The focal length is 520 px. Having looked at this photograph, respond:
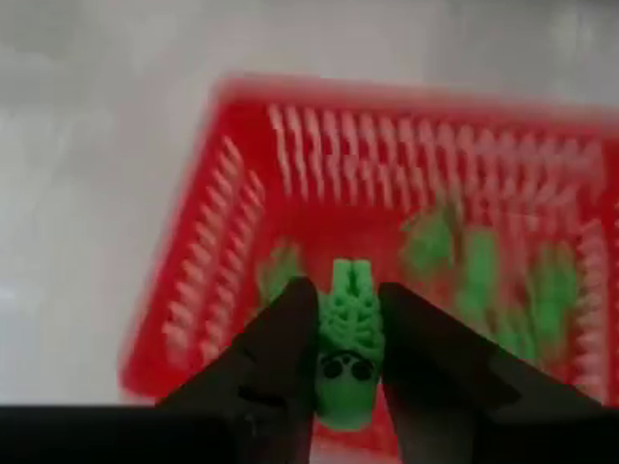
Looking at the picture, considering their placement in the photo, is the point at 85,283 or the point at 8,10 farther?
the point at 8,10

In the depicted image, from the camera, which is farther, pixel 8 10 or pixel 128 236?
pixel 8 10

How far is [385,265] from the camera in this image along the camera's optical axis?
0.734 ft

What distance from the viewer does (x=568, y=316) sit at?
208mm

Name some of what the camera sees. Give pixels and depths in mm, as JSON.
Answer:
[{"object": "red basket", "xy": [262, 165], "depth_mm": 240}, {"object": "green trinket", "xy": [346, 356], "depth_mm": 87}]

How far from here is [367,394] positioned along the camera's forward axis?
8.6 cm

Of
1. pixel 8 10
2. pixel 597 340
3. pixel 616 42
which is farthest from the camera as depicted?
pixel 8 10

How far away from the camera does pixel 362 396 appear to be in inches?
3.38

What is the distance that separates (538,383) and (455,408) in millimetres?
11

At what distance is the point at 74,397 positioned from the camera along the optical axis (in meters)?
0.215

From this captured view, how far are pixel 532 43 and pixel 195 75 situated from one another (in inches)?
7.00

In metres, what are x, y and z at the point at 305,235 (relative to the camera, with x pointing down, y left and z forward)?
(0.001, 0.002, 0.234)

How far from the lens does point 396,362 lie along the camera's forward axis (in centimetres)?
8.7

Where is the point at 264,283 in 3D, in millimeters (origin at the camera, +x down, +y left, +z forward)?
(22, 20, 226)

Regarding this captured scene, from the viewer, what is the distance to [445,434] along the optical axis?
6.8 centimetres

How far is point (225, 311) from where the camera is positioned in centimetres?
22.1

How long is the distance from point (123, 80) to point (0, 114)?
2.87 inches

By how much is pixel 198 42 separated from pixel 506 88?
16.8cm
